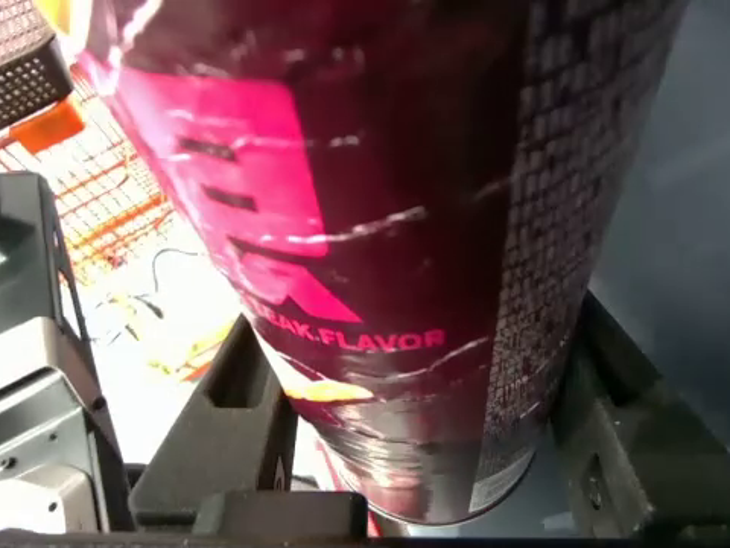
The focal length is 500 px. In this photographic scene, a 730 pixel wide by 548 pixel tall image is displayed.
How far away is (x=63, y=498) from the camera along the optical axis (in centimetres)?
31.9

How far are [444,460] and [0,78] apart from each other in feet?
2.35

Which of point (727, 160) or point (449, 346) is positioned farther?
point (727, 160)

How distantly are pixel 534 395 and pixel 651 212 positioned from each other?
20.0cm

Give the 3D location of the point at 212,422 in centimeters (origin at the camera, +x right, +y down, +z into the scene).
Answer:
(-2.4, 2.4, 8.1)

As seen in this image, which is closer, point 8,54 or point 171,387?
point 8,54

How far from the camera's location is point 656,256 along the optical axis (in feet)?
0.74

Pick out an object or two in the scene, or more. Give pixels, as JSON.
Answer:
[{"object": "orange wire basket", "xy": [52, 137]}]

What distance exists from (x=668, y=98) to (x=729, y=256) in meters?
0.11

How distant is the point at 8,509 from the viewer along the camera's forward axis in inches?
12.72

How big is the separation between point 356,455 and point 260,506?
2.6 cm

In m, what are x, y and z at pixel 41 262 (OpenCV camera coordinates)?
(-0.279, -0.010, 0.439)

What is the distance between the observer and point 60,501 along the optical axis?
31.7cm

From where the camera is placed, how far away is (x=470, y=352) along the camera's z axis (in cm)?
6.3

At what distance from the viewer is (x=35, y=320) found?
397 mm

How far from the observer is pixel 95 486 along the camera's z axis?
1.105 feet

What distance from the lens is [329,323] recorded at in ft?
0.19

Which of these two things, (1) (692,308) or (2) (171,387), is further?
(2) (171,387)
